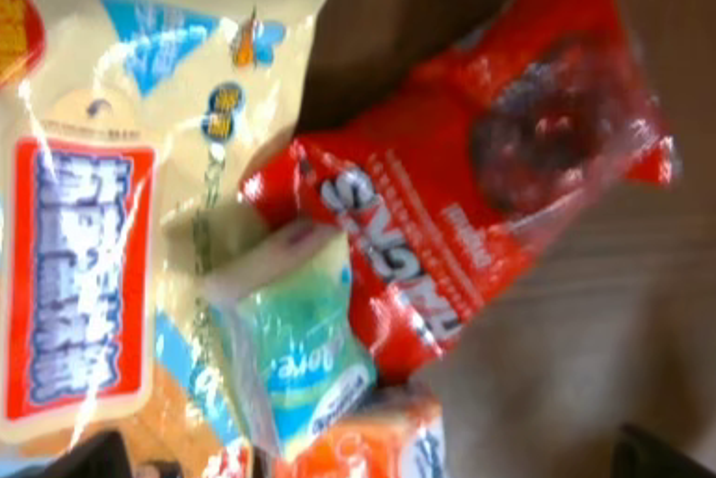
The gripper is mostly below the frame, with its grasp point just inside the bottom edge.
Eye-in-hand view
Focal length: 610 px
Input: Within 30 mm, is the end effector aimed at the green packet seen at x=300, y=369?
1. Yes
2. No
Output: 2.
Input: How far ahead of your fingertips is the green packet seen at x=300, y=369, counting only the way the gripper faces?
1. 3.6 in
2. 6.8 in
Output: 1.
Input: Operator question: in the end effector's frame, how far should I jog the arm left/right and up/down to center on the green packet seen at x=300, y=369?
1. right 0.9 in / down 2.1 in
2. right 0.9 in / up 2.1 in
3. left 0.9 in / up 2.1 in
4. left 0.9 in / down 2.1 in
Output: 4.
